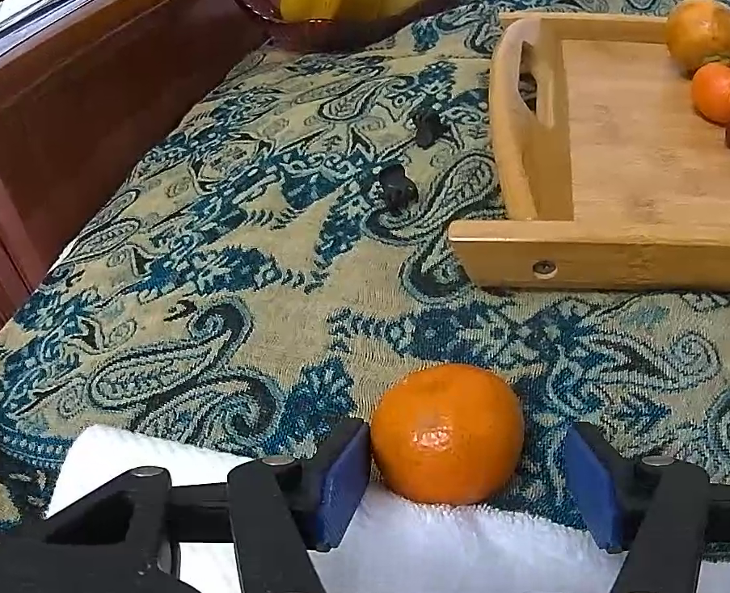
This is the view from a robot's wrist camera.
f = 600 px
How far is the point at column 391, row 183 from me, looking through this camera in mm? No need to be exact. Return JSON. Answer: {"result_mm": 260}
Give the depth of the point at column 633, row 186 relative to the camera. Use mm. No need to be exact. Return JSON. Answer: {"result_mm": 232}
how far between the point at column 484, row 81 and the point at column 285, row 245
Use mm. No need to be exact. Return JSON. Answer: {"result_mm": 161}
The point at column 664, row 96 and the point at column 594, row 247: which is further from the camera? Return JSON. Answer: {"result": "point at column 664, row 96"}
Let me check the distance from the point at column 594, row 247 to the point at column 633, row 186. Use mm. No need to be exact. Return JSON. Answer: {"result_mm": 67}
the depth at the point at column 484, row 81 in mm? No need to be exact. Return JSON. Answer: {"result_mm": 332}
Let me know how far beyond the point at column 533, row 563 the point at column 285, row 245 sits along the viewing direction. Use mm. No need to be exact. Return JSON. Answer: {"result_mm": 130}
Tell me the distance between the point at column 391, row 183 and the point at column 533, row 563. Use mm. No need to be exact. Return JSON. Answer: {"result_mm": 174}
